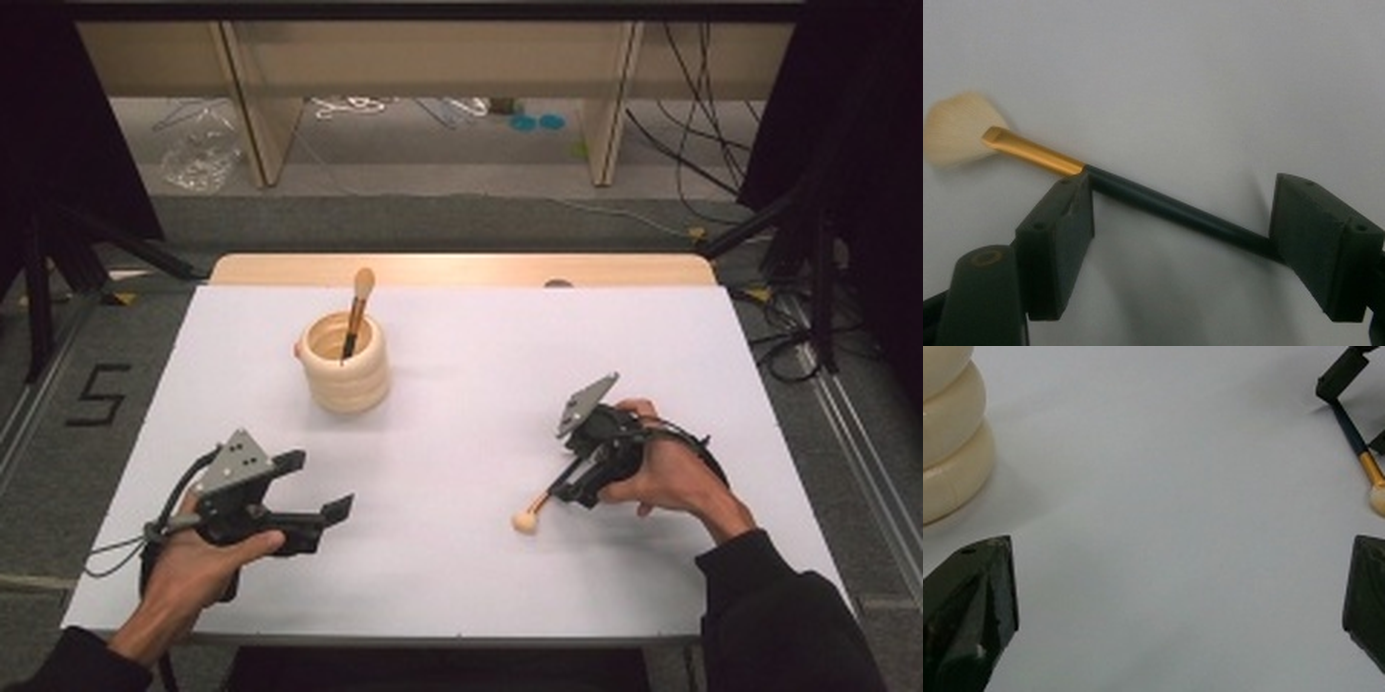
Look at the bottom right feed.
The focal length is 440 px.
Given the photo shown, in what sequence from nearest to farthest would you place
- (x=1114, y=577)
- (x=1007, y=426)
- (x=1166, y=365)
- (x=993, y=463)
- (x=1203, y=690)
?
(x=1203, y=690)
(x=1114, y=577)
(x=993, y=463)
(x=1007, y=426)
(x=1166, y=365)

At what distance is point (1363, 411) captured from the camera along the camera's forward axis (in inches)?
14.17

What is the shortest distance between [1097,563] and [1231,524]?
0.082 m

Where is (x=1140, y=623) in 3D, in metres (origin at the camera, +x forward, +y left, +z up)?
(0.199, 0.007, -0.048)

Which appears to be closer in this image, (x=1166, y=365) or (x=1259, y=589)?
(x=1259, y=589)

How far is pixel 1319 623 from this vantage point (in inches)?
8.36

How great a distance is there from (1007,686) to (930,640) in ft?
0.395

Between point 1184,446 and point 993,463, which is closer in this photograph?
point 993,463

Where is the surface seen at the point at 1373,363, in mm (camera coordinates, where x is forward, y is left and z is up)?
(424, -208, 148)

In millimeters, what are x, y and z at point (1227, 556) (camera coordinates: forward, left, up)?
(235, -39, -20)

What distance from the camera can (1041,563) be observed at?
216 mm

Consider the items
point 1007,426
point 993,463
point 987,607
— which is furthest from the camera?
point 1007,426

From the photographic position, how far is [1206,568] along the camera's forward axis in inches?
8.94

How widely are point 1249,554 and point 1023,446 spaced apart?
0.154 metres

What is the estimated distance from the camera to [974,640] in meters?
0.076

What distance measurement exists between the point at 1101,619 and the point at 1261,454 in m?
0.170

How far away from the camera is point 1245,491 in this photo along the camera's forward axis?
275 mm

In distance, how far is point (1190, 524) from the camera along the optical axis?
24.9cm

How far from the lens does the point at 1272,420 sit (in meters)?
0.337

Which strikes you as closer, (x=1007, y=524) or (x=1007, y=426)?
(x=1007, y=524)

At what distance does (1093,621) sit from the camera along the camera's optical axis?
19.7 centimetres

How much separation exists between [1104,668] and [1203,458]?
0.523 ft

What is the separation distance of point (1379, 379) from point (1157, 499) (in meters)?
0.272
